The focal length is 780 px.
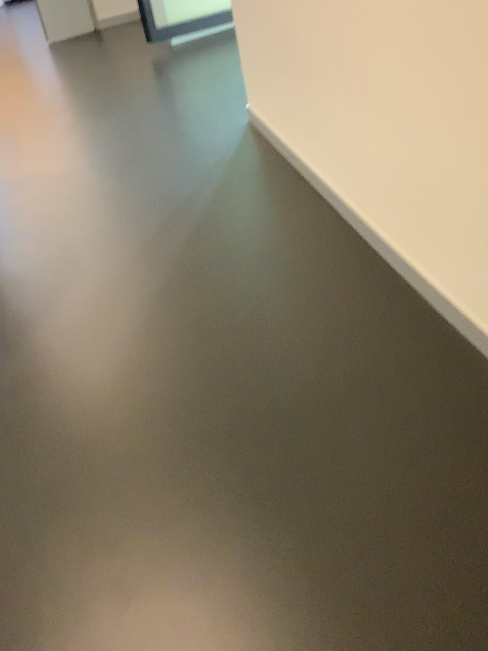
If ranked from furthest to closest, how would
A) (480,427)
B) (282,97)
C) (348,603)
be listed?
(282,97)
(480,427)
(348,603)

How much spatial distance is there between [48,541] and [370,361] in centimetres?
102

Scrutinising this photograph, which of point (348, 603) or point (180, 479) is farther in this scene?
point (180, 479)

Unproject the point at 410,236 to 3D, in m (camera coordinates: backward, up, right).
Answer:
(-2.44, 0.28, 0.52)

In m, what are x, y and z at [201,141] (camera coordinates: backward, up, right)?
(-4.10, 0.96, -0.22)

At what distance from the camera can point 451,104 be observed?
1.98m

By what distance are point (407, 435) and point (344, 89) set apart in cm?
124

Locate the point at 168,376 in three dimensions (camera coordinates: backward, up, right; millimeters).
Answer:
(-2418, -157, -232)

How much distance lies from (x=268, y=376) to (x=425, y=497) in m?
0.66

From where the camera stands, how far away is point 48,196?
12.5 ft

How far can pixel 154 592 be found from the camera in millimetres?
1737

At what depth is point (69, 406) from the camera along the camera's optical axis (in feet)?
7.81

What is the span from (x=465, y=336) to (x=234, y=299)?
818 millimetres

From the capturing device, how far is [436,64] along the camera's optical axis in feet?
6.52

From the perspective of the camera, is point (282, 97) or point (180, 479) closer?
point (180, 479)

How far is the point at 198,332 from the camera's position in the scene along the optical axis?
258cm

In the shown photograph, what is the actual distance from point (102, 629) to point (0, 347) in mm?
1316

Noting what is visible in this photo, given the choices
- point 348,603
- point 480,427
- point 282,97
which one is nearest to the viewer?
point 348,603

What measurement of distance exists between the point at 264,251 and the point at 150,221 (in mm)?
643

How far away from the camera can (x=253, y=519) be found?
6.15 ft

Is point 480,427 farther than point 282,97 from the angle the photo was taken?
No

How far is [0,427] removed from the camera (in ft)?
7.68

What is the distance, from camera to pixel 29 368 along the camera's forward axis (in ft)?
8.47
